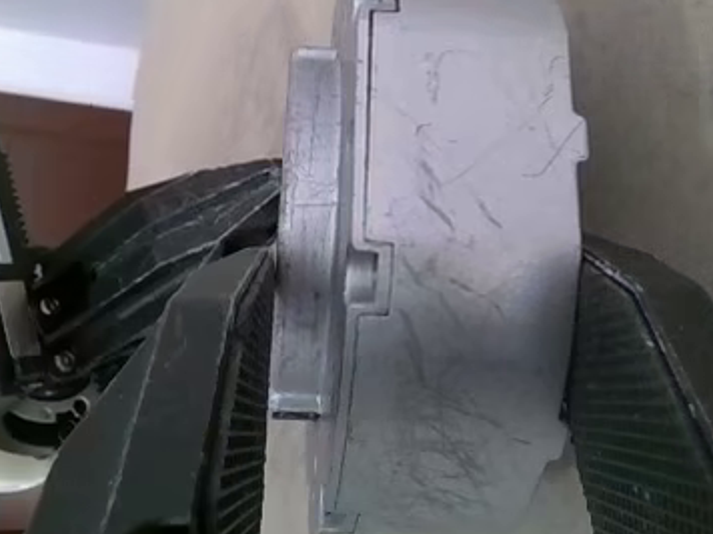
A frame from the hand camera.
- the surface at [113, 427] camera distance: 7 cm
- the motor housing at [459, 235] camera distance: 9 cm
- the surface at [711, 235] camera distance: 10 cm
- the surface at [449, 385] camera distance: 9 cm
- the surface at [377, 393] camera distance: 9 cm
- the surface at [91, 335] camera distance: 16 cm
